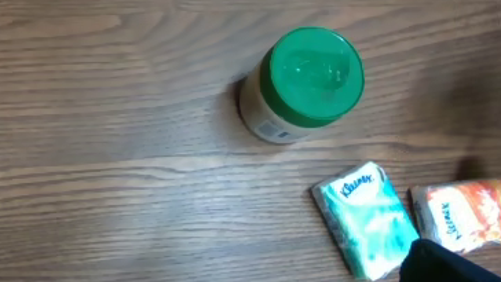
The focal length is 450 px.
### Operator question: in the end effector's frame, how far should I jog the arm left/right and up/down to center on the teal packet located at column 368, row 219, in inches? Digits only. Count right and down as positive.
[5.1, 5.9]

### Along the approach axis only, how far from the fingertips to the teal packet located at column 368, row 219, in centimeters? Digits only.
18.3

